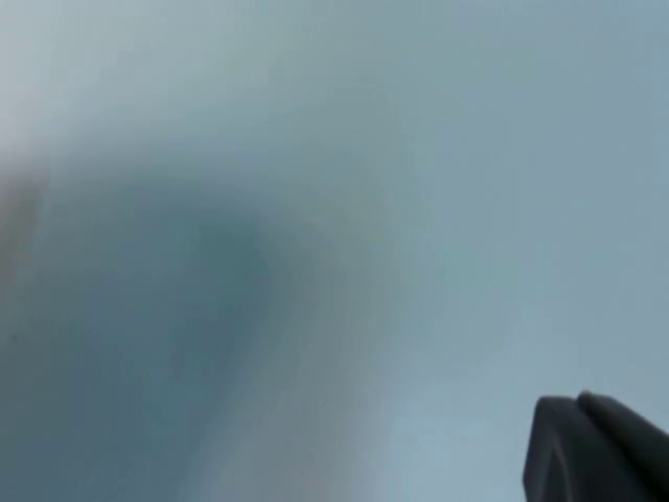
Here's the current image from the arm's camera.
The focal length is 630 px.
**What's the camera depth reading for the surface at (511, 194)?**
379 mm.

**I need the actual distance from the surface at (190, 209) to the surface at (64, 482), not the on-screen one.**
181 mm.

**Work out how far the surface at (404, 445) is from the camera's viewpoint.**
375 mm.

